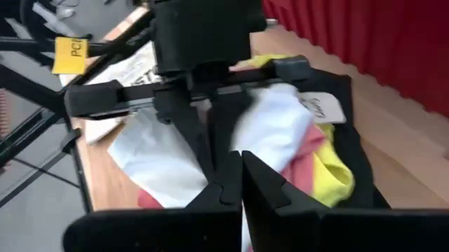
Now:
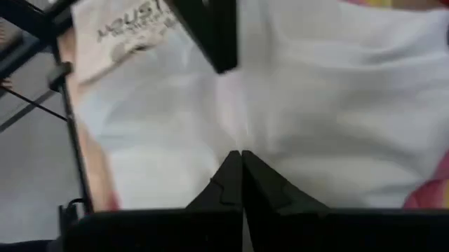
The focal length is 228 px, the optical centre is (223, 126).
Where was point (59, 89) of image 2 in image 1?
[70, 151]
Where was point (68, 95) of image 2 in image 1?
[78, 154]
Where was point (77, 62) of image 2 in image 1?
[85, 128]
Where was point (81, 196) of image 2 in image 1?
hidden
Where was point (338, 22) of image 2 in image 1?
hidden
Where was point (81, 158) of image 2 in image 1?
[90, 204]
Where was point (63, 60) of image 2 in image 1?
[74, 128]
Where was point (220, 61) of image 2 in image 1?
moved
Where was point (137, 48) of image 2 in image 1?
[134, 111]
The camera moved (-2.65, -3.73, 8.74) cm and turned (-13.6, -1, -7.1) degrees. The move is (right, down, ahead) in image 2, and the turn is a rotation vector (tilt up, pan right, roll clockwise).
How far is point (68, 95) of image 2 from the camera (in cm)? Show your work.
Match in image 1: (78, 154)
Lens distortion: small
Without the rotation = (78, 154) rotated by (13.6, 1, 7.1) degrees = (83, 82)
Disparity in x = 83 - 68 = 15 px
Pixels from centre = 83 - 223 = -140 px
Depth = (focal length · move right - pixels from centre · move ahead) / disparity = (228 · (-2.65) - (-140) · 8.74) / 15 = (-604.2 - (-1223.6)) / 15 = 619.4 / 15 = 41.3 cm
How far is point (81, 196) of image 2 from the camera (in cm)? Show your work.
Match in image 1: hidden, so can't triangulate
Estimated depth ≈ 32.7 cm
